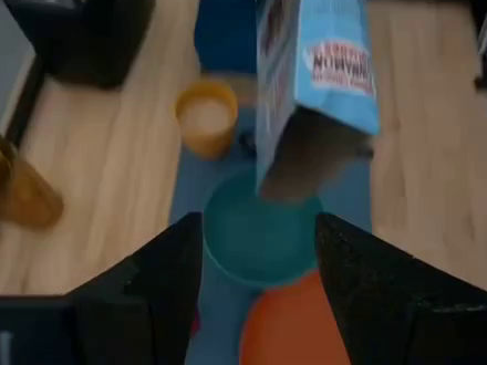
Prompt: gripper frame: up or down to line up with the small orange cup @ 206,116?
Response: Down.

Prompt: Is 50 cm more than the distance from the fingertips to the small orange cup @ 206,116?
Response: Yes.

